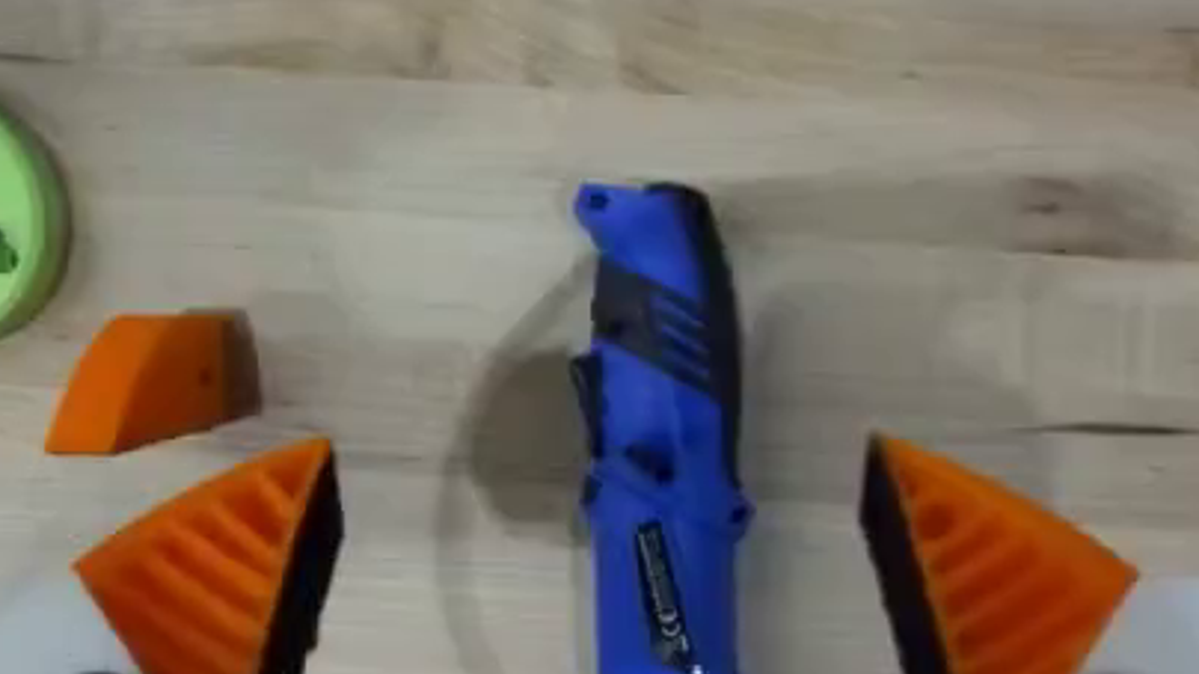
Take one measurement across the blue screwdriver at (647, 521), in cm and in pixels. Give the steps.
True size ≈ 5.1 cm
Edges: (588, 524), (746, 518)
Apparent size = √((746 − 588)² + (524 − 518)²) = 158 px
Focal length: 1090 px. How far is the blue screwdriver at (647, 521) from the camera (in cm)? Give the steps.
Depth = focal length × true size / apparent size = 1090 × 5.1 / 158 = 35.2 cm
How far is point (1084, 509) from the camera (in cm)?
37.5
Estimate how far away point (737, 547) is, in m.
0.381
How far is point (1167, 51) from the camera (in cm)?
36.0
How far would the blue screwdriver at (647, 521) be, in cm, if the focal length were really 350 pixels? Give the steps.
Depth = focal length × true size / apparent size = 350 × 5.1 / 158 = 11.3 cm
